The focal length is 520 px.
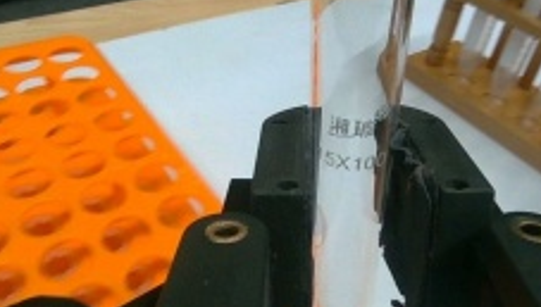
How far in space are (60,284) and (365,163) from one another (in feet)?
0.467

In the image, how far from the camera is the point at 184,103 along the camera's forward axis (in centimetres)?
34.3

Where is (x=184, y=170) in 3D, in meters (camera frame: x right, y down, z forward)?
(-0.037, 0.007, 0.228)

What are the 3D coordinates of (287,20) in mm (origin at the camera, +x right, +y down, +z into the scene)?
(15, -116, 447)

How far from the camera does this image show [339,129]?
7.3 cm

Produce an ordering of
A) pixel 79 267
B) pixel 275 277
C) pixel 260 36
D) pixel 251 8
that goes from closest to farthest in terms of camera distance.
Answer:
pixel 275 277 → pixel 79 267 → pixel 260 36 → pixel 251 8

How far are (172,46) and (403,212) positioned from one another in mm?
339

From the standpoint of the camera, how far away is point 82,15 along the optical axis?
459 millimetres

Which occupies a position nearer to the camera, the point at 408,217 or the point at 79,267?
the point at 408,217

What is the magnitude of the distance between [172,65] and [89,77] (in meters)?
0.094

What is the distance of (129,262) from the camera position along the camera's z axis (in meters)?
0.190

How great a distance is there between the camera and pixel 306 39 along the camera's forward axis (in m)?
0.426

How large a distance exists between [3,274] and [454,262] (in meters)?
0.163

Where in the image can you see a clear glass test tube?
[356, 122]

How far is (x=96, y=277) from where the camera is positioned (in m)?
0.185

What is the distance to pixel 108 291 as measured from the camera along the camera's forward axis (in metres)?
0.181

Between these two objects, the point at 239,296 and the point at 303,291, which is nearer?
the point at 239,296

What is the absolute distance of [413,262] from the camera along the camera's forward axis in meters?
0.081
